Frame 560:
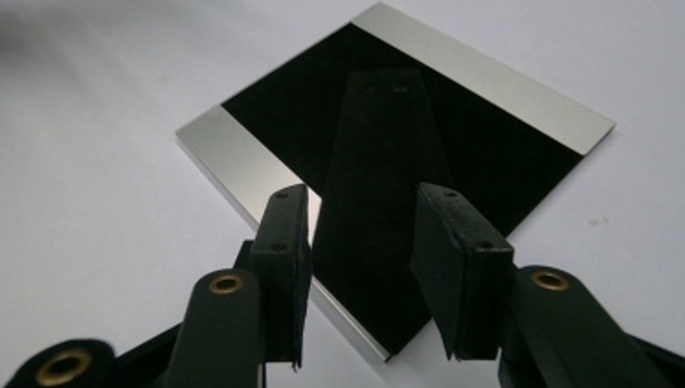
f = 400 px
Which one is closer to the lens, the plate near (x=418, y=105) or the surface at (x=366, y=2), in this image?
the plate near (x=418, y=105)

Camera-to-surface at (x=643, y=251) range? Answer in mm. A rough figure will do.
166 mm

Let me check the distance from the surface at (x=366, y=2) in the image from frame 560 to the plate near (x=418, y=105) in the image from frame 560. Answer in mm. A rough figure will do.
109 mm

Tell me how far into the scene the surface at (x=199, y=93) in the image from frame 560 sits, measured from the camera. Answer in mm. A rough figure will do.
233 mm

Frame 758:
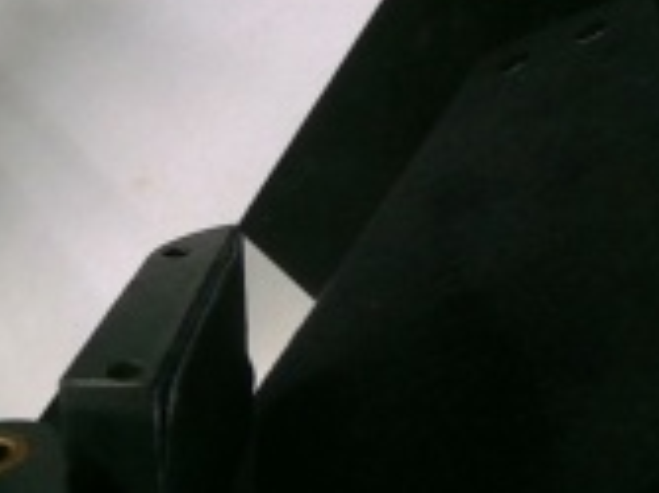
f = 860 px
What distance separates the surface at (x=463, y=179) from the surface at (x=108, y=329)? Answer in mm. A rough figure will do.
63 mm

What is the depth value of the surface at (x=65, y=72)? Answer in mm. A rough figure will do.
299 mm

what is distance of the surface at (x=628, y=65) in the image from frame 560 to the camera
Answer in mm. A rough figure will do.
223 mm

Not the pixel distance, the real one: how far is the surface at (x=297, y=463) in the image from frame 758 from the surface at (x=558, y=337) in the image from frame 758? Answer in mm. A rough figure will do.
29 mm

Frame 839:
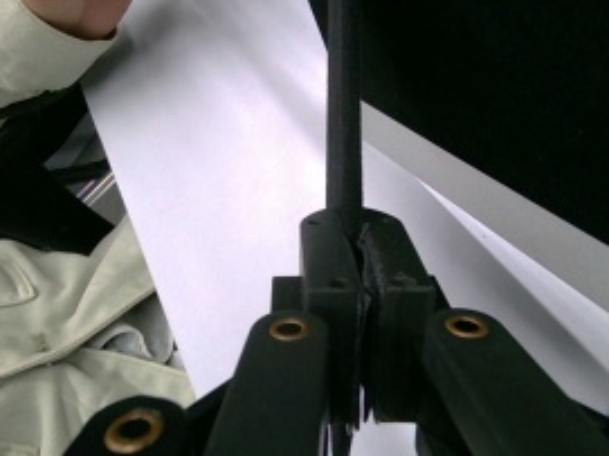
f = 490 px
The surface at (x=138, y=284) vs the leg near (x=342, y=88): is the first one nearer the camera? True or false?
false

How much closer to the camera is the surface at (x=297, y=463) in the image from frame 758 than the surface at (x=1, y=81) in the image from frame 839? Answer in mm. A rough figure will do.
248 mm

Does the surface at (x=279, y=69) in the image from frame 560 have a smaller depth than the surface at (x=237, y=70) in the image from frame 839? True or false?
true

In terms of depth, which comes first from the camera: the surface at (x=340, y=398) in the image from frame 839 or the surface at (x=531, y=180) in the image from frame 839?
the surface at (x=340, y=398) in the image from frame 839

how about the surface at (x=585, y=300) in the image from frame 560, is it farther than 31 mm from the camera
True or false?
true

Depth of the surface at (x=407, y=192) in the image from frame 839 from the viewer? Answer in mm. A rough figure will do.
219 mm

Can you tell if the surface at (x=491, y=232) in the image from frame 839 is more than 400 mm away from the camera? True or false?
false

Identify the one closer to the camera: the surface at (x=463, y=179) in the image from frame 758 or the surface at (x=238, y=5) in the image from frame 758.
the surface at (x=463, y=179) in the image from frame 758

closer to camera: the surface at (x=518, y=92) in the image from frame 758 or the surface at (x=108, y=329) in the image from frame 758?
the surface at (x=108, y=329) in the image from frame 758

